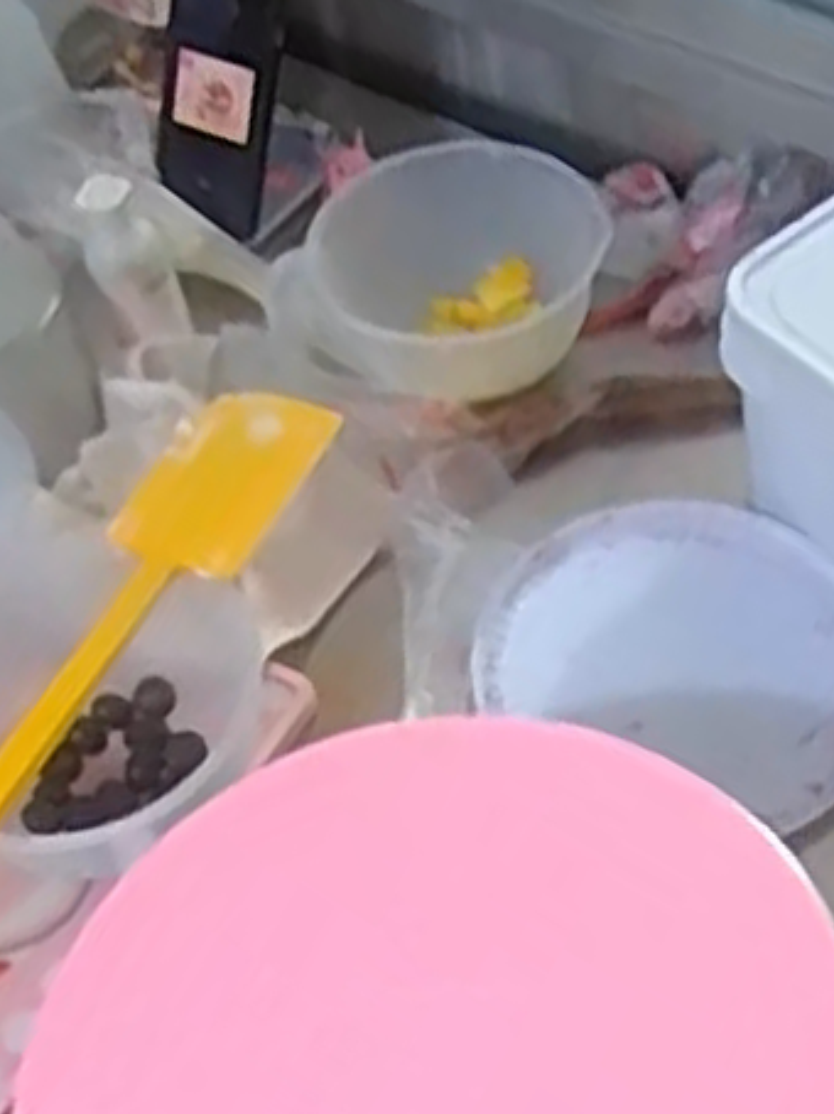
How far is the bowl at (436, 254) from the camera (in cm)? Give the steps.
Opposite edges: (272, 267), (601, 267)
Actual span ≈ 18.0 cm
Span in the image = 601 - 272 = 329 px
Focal length ≈ 1640 px
Distance = focal length * actual span / span in the image = 1640 * 18.0 / 329 = 89.7 cm
